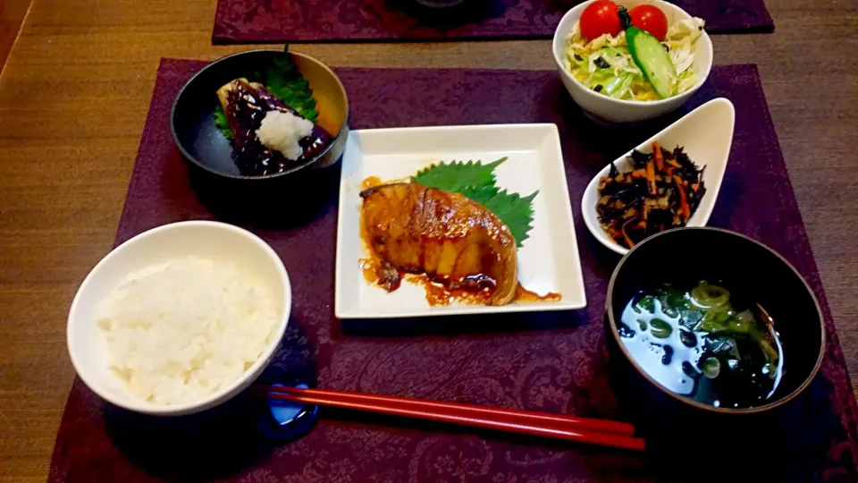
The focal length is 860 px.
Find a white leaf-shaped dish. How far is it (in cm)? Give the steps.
Location: (697, 146)
Edges: (588, 228), (735, 119)
Size in the image = √((735 − 588)² + (228 − 119)²) = 183 px
Actual size ≈ 11.6 cm
Distance from the camera = focal length × actual size ÷ size in the image = 860 × 11.6 ÷ 183 = 54.5 cm
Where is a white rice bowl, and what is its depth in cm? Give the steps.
Location: (179, 317)
Edges: (75, 366), (284, 269)
Size in the image = √((284 − 75)² + (366 − 269)²) = 230 px
Actual size ≈ 12.0 cm
Distance from the camera = focal length × actual size ÷ size in the image = 860 × 12.0 ÷ 230 = 44.9 cm
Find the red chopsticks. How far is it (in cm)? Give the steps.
Location: (470, 415)
Edges: (253, 388), (642, 439)
Size in the image = √((642 − 253)² + (439 − 388)²) = 392 px
Actual size ≈ 20.9 cm
Distance from the camera = focal length × actual size ÷ size in the image = 860 × 20.9 ÷ 392 = 45.9 cm
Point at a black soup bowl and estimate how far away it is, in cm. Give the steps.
Location: (743, 284)
Edges: (605, 329), (820, 309)
Size in the image = √((820 − 605)² + (329 − 309)²) = 216 px
Actual size ≈ 11.2 cm
Distance from the camera = focal length × actual size ÷ size in the image = 860 × 11.2 ÷ 216 = 44.6 cm
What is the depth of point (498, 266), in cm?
51.1
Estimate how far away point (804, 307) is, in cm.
43.4
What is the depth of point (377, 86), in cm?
62.3
